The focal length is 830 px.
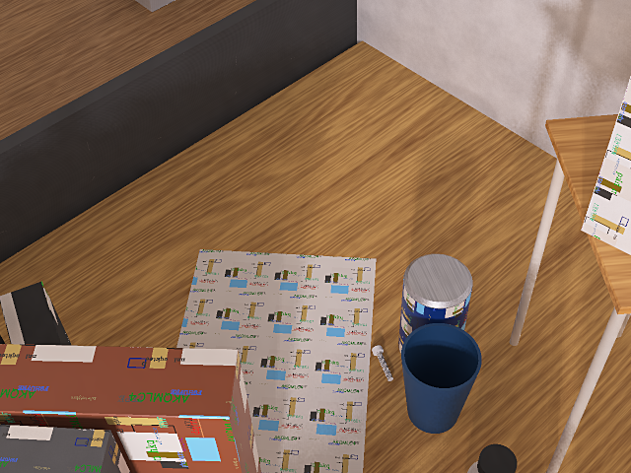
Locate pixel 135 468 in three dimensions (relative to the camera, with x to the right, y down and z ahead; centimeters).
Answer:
(-13.0, 16.8, 60.2)

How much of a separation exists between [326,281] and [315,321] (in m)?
0.057

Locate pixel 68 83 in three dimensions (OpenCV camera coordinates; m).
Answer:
(-0.745, -0.463, 2.503)

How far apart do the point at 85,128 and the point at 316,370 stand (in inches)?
15.66

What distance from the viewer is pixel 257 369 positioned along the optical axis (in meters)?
0.886

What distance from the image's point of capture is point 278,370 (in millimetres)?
884

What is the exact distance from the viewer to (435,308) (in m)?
0.788

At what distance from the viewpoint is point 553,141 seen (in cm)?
66.6

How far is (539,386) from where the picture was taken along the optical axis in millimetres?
862

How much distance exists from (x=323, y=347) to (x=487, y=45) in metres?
0.444

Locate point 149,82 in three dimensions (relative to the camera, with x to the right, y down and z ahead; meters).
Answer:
(-0.203, -0.188, 1.014)

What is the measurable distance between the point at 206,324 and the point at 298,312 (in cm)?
10.3

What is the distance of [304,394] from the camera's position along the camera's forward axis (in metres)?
0.864

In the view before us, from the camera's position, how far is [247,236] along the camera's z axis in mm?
1006

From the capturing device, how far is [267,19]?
1.098m

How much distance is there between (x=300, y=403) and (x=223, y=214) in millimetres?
282

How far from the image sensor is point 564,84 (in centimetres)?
99.6

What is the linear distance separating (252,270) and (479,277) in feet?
0.855
